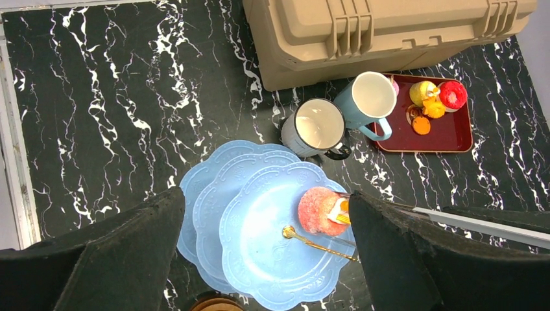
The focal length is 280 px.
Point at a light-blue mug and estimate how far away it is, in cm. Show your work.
Location: (365, 100)
Edge pixels: (334, 100), (393, 109)
Apparent span = sqrt((393 - 334)^2 + (109 - 100)^2) = 60 px
Physical span: about 10.2 cm
Depth = focal length * physical span / apparent span = 280 * 10.2 / 60 = 47.6 cm
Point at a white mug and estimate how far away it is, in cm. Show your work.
Location: (314, 127)
Edge pixels: (316, 98), (316, 154)
Apparent span = 154 - 98 = 56 px
Physical span: about 9.2 cm
Depth = focal length * physical span / apparent span = 280 * 9.2 / 56 = 46.0 cm
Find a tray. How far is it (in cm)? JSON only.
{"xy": [447, 138], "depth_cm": 61.8}
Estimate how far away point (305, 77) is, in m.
0.497
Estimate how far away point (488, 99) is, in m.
0.664
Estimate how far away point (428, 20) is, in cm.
39.0
